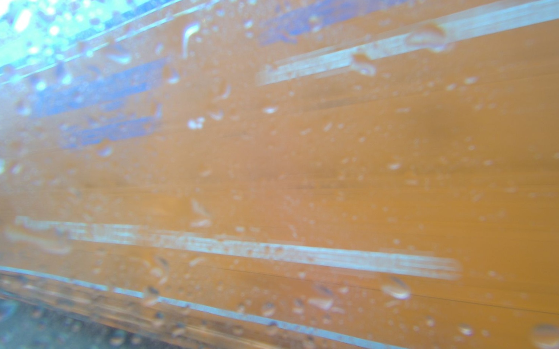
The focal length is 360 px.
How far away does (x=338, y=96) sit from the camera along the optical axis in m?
2.39

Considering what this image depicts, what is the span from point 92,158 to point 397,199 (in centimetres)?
335

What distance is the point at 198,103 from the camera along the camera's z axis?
10.3 ft

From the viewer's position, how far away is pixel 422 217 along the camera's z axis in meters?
2.07

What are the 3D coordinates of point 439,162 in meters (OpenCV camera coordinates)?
(0.92, -0.06, 2.05)

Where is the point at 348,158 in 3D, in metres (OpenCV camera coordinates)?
(0.46, -0.10, 2.35)

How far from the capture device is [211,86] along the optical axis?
9.94ft

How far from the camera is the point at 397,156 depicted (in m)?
2.18

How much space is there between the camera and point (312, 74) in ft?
8.37

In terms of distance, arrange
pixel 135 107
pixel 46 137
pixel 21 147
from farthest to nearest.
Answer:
pixel 21 147
pixel 46 137
pixel 135 107

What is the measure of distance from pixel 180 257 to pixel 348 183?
1.66m

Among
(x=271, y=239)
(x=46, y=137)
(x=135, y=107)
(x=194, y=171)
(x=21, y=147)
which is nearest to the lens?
(x=271, y=239)

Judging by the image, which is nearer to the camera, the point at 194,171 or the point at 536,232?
the point at 536,232

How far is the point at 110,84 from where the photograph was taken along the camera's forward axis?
3830 millimetres

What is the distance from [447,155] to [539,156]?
1.38ft

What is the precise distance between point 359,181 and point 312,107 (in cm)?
62

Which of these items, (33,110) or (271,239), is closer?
(271,239)

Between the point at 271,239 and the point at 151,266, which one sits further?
the point at 151,266

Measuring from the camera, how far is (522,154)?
180 cm

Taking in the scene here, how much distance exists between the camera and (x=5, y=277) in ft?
15.3

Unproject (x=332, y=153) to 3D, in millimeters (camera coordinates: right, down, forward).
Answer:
(359, -134, 2408)

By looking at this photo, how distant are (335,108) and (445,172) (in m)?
0.80

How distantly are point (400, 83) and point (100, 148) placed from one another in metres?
3.16
